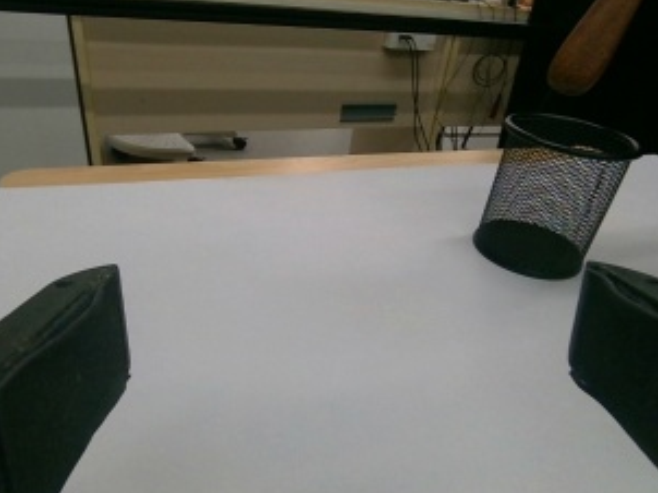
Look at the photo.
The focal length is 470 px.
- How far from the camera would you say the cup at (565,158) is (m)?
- Maybe 0.302 m.
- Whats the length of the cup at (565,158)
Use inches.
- Somewhere around 4.9 in.
